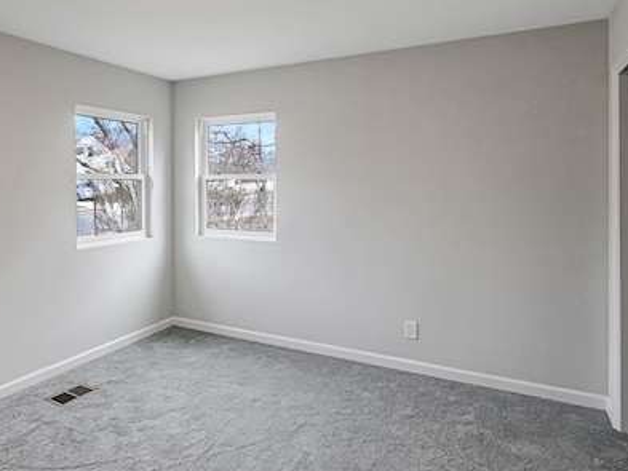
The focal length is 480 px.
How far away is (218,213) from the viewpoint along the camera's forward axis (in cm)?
468

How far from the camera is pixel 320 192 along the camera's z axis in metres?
4.08

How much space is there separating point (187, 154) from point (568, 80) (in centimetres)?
317

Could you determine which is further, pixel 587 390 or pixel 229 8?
pixel 587 390

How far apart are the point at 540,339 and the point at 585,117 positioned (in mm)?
1489

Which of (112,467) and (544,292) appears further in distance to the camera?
(544,292)

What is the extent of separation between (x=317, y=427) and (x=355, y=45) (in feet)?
8.63

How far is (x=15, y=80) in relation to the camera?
3.07m

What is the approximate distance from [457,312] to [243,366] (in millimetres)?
1669

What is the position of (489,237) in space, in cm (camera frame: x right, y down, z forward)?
(121, 0, 360)

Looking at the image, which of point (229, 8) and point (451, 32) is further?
point (451, 32)

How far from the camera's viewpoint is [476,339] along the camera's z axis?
146 inches

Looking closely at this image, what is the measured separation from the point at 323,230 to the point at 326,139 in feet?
2.49

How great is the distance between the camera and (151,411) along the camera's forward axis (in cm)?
307

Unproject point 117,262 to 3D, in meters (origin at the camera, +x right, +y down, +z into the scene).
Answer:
(-1.71, 0.23, 4.06)

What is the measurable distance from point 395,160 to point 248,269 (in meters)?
1.65

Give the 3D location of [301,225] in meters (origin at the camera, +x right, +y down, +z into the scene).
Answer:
(-0.13, -0.09, 4.19)

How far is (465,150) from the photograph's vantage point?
359 centimetres

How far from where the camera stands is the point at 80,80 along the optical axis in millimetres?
3583

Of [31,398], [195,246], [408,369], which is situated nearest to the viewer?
[31,398]

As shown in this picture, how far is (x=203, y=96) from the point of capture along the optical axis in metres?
4.47

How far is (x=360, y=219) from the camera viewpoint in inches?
156

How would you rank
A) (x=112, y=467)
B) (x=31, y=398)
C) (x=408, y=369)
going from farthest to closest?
1. (x=408, y=369)
2. (x=31, y=398)
3. (x=112, y=467)
